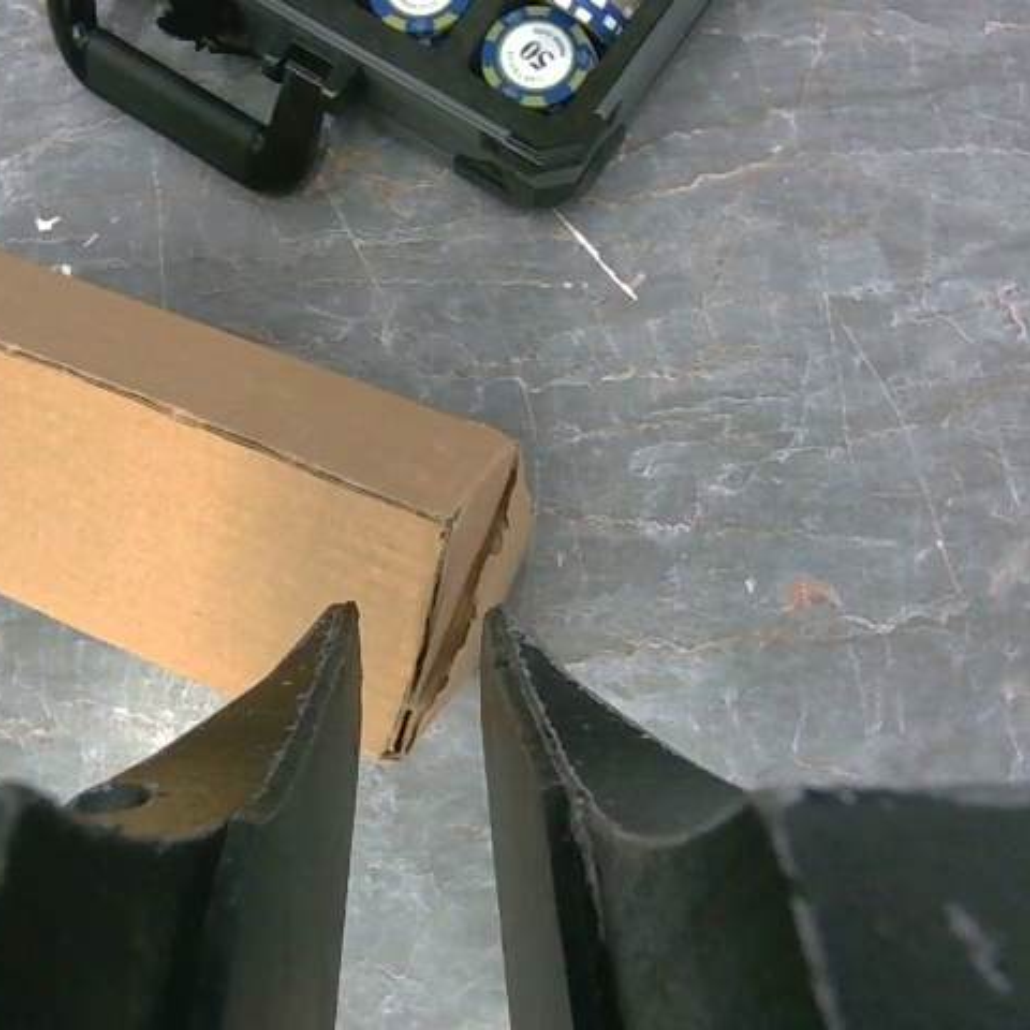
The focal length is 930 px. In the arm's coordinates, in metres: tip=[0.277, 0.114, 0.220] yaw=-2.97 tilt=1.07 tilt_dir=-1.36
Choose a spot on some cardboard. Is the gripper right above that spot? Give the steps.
Cardboard: at (146, 473)
Going straight down, the gripper lands at: (430, 630)
Error right in the picture ~ -0.056 m
Error up in the picture ~ 0.031 m
Picture right, in the arm's axes = (cos(yaw), sin(yaw)) = (cos(-2.97), sin(-2.97)) = (-0.985, -0.171)
Picture up, in the arm's axes = (-sin(yaw), cos(yaw)) = (0.171, -0.985)
Move = error right * picture right + error up * picture up = -0.056 * (-0.985, -0.171) + 0.031 * (0.171, -0.985) = (0.060, -0.021) m
Goal = tip + move = (0.277, 0.114) + (0.060, -0.021) = (0.337, 0.093) m
Length of the move = sqrt(0.060**2 + (-0.021)**2) = 0.064 m
Lined up (within 0.02 m)? 0.064 >= 0.02, so no
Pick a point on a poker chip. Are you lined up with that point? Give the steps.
Poker chip: at (537, 54)
Going straight down, the gripper lands at: (430, 630)
Error right in the picture ~ 0.028 m
Error up in the picture ~ 0.215 m
Picture right, in the arm's axes = (cos(yaw), sin(yaw)) = (cos(-2.97), sin(-2.97)) = (-0.985, -0.171)
Picture up, in the arm's axes = (-sin(yaw), cos(yaw)) = (0.171, -0.985)
Move = error right * picture right + error up * picture up = 0.028 * (-0.985, -0.171) + 0.215 * (0.171, -0.985) = (0.009, -0.217) m
Goal = tip + move = (0.277, 0.114) + (0.009, -0.217) = (0.286, -0.103) m
Length of the move = sqrt(0.009**2 + (-0.217)**2) = 0.217 m
Lined up (within 0.02 m)? 0.217 >= 0.02, so no
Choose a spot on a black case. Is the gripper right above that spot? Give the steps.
Black case: at (335, 54)
Going straight down, the gripper lands at: (430, 630)
Error right in the picture ~ -0.045 m
Error up in the picture ~ 0.219 m
Picture right, in the arm's axes = (cos(yaw), sin(yaw)) = (cos(-2.97), sin(-2.97)) = (-0.985, -0.171)
Picture up, in the arm's axes = (-sin(yaw), cos(yaw)) = (0.171, -0.985)
Move = error right * picture right + error up * picture up = -0.045 * (-0.985, -0.171) + 0.219 * (0.171, -0.985) = (0.082, -0.208) m
Goal = tip + move = (0.277, 0.114) + (0.082, -0.208) = (0.359, -0.094) m
Length of the move = sqrt(0.082**2 + (-0.208)**2) = 0.224 m
Lined up (within 0.02 m)? 0.224 >= 0.02, so no
